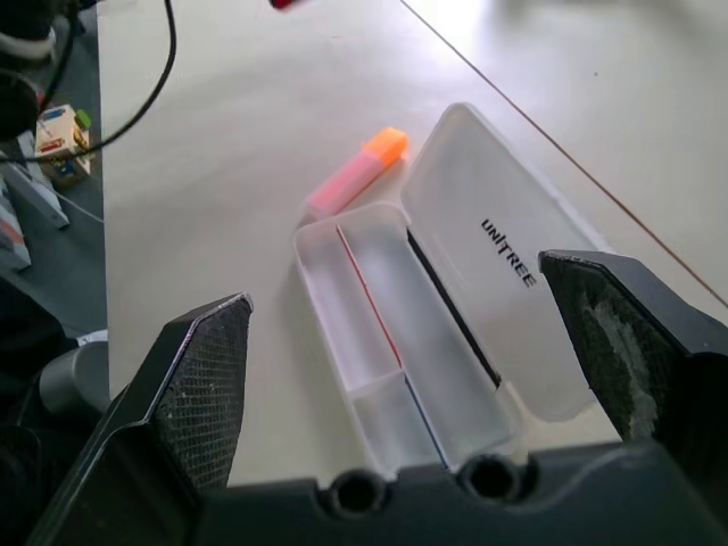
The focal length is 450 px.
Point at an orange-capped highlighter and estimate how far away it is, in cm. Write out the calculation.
Location: (385, 148)
Endpoints: (347, 162), (366, 184)
Size in the image = sqrt((366 - 347)^2 + (184 - 162)^2) = 29 px
Actual size: about 2.5 cm
Distance = focal length * actual size / size in the image = 450 * 2.5 / 29 = 38.8 cm
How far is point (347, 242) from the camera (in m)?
0.339
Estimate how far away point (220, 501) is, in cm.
5.0
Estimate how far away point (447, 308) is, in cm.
30.4
